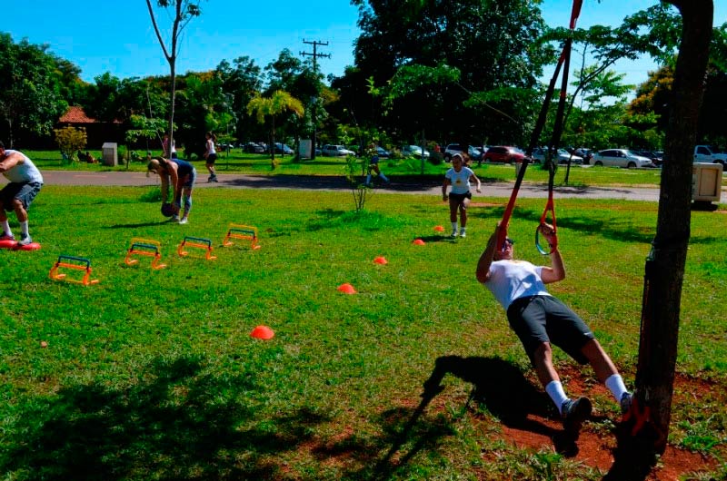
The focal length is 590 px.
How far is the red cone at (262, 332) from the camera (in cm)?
577.3
